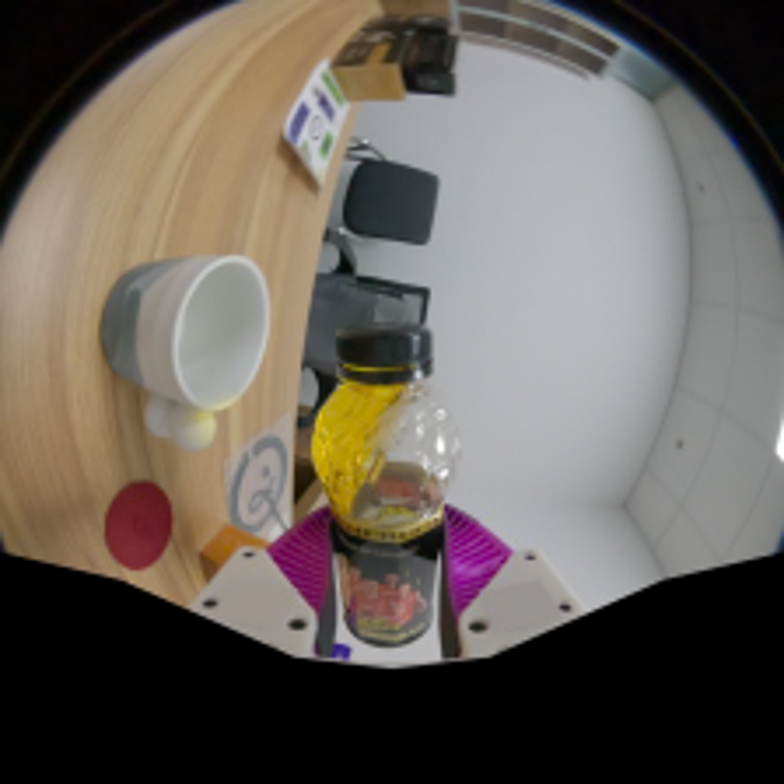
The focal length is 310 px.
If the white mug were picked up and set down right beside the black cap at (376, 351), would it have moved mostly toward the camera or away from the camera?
toward the camera

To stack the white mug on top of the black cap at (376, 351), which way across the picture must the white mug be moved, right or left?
right

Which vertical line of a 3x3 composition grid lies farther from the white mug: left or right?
right

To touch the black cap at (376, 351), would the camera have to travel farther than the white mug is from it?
no

